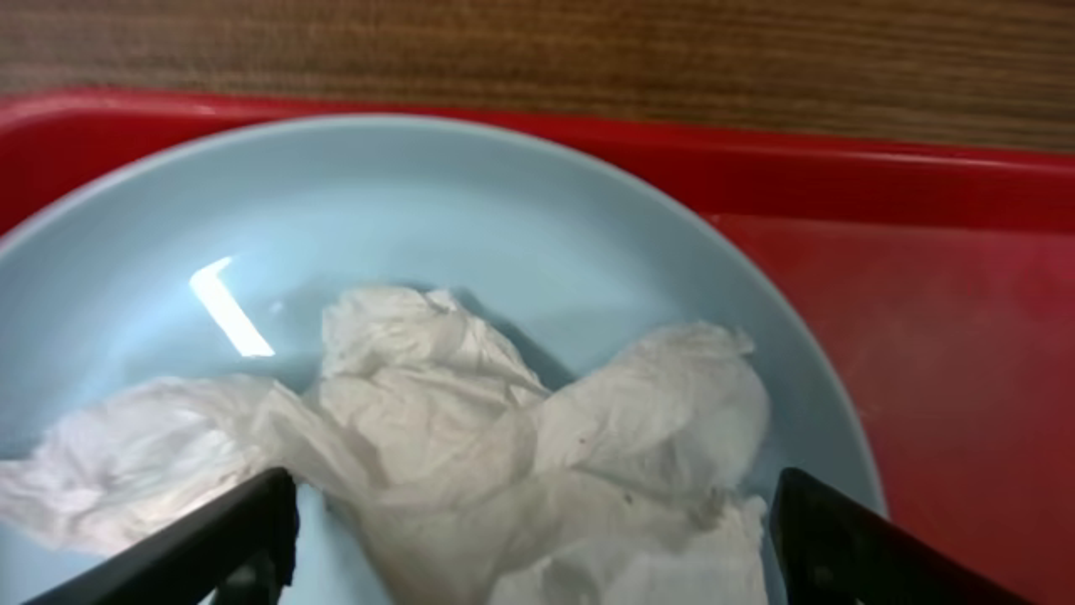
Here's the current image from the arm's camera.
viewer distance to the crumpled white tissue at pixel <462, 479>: 9.7 centimetres
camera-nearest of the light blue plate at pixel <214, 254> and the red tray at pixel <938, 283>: the light blue plate
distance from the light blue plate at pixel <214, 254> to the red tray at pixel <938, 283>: 15.5 centimetres
